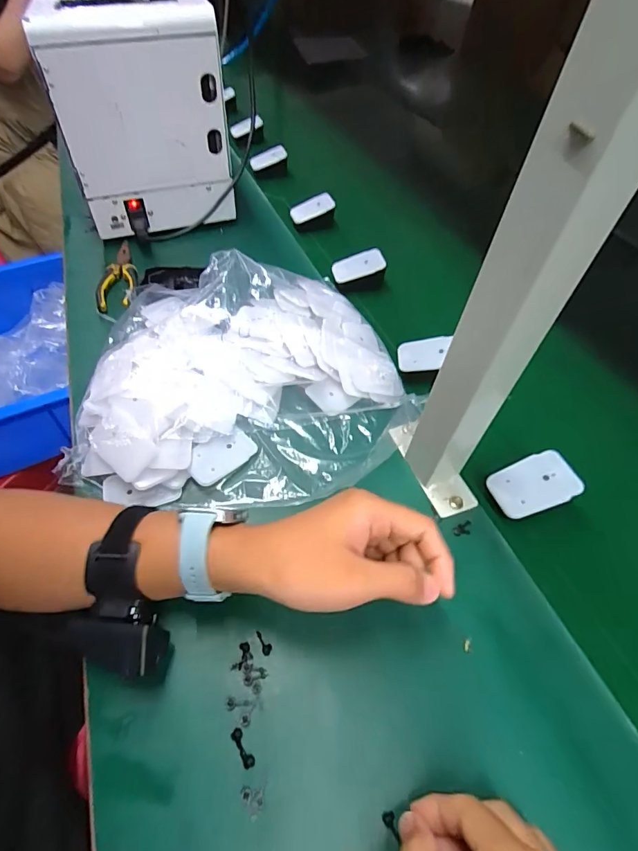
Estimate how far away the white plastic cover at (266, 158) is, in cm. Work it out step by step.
Opposite edges: (250, 165), (287, 152)
Real size across the line of sight ≈ 7.5 cm
Size in the image = √((287 − 250)² + (165 − 152)²) = 39 px
Focal length ≈ 440 px
Depth = focal length × real size ÷ size in the image = 440 × 7.5 ÷ 39 = 84.6 cm
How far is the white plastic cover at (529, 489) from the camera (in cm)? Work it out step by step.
Opposite edges: (496, 505), (571, 467)
Real size across the line of sight ≈ 7.4 cm
Size in the image = √((571 − 496)² + (505 − 467)²) = 84 px
Depth = focal length × real size ÷ size in the image = 440 × 7.4 ÷ 84 = 38.8 cm
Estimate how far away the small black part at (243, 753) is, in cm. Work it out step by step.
Opposite edges: (234, 728), (251, 768)
Real size across the line of sight ≈ 2.8 cm
Size in the image = √((251 − 234)² + (768 − 728)²) = 43 px
Depth = focal length × real size ÷ size in the image = 440 × 2.8 ÷ 43 = 28.7 cm
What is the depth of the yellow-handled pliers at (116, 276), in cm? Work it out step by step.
Opposite edges: (128, 244), (98, 312)
Real size across the line of sight ≈ 10.3 cm
Size in the image = √((128 − 98)² + (312 − 244)²) = 74 px
Depth = focal length × real size ÷ size in the image = 440 × 10.3 ÷ 74 = 61.2 cm
